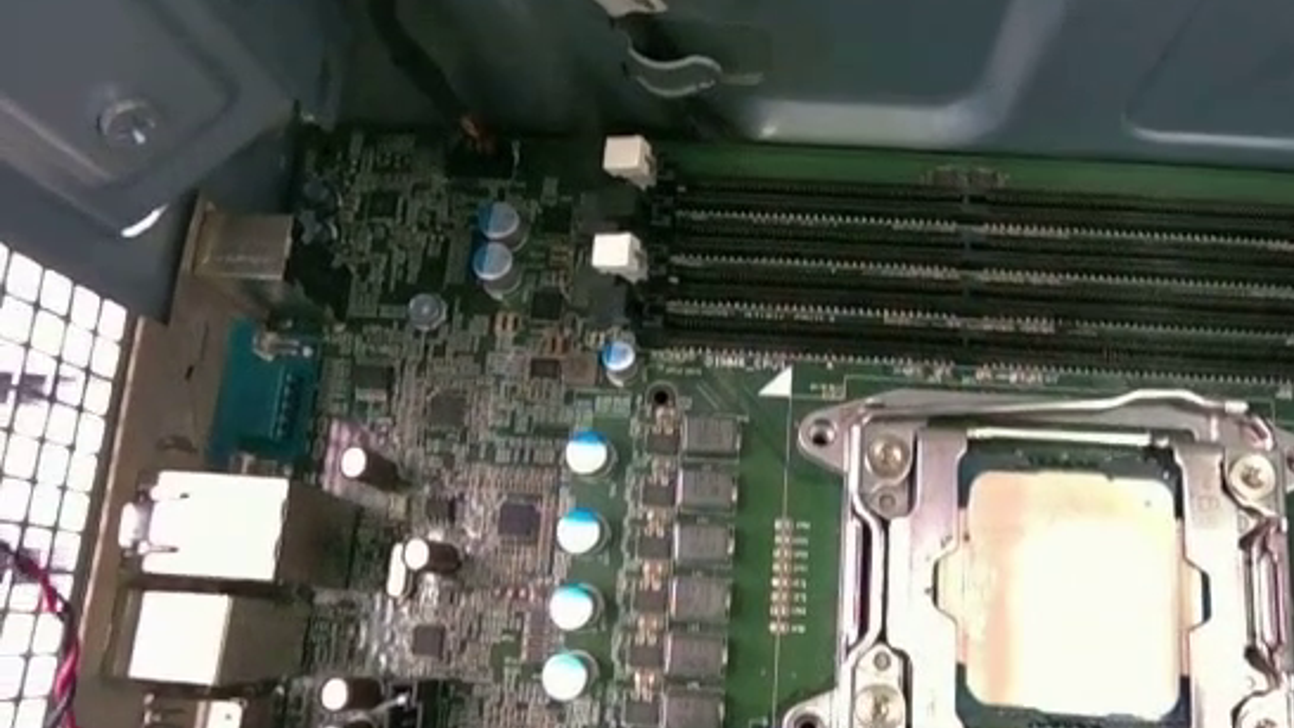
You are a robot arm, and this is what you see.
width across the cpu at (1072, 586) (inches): 1.8
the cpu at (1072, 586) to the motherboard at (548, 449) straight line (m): 0.104
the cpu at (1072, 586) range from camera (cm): 17.3
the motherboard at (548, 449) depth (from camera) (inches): 7.4
